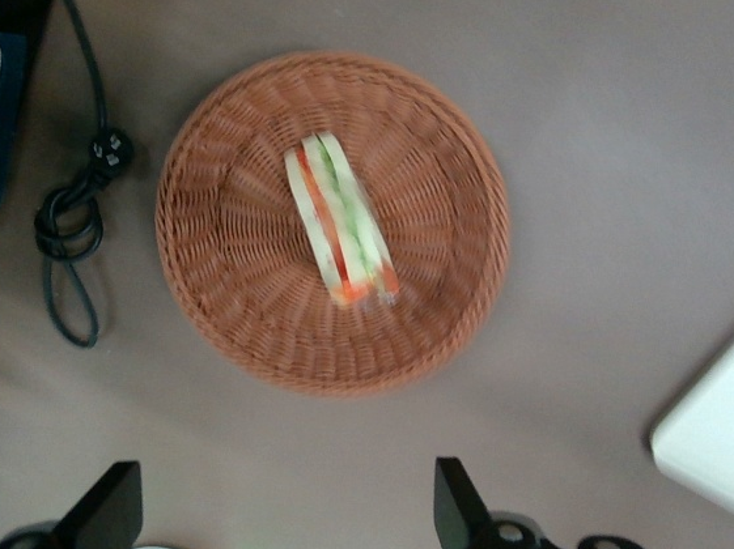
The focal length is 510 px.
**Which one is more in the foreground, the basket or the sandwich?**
The sandwich, by the look of it.

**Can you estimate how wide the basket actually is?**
I'd put it at 294 millimeters.

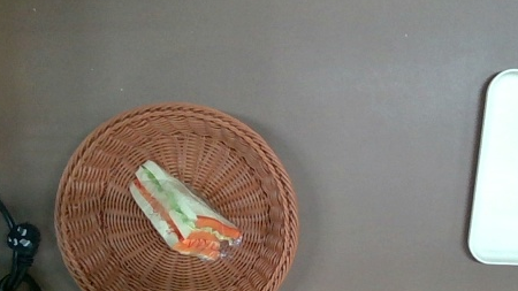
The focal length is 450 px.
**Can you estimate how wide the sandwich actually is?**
I'd put it at 63 millimeters.

